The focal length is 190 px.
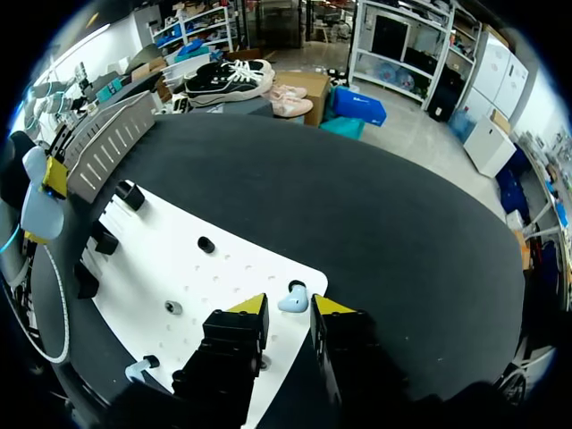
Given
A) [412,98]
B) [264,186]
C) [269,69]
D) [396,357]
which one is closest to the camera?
[396,357]

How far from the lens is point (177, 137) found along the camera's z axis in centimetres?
24.4

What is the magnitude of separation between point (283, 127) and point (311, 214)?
5.70 inches

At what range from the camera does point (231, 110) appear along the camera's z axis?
491 millimetres

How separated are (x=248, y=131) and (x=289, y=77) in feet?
3.249

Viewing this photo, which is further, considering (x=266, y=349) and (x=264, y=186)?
(x=264, y=186)

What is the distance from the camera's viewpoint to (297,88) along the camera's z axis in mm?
691

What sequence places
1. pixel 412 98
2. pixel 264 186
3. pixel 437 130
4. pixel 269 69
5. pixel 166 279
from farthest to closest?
pixel 412 98, pixel 437 130, pixel 269 69, pixel 264 186, pixel 166 279

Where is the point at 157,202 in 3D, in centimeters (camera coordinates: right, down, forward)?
(-14.7, -2.5, 17.2)

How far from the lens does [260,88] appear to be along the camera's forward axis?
19.30 inches

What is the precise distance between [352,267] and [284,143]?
0.164 metres

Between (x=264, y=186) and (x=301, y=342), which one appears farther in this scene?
(x=264, y=186)

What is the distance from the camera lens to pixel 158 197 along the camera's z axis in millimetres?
186

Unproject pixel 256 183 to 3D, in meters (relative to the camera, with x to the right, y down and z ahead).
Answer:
(-0.034, -0.042, 0.189)

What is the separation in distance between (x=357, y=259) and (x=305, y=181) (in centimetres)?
9.2

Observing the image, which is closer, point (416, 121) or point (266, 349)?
point (266, 349)

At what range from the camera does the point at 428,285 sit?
0.136m

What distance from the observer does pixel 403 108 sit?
1762 millimetres

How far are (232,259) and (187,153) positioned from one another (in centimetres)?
17.6

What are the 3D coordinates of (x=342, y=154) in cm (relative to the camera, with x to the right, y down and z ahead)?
(6.3, -8.4, 20.9)

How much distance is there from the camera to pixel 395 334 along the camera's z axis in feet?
0.389

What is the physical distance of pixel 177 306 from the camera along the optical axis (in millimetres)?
119

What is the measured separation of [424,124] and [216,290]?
8.445 feet
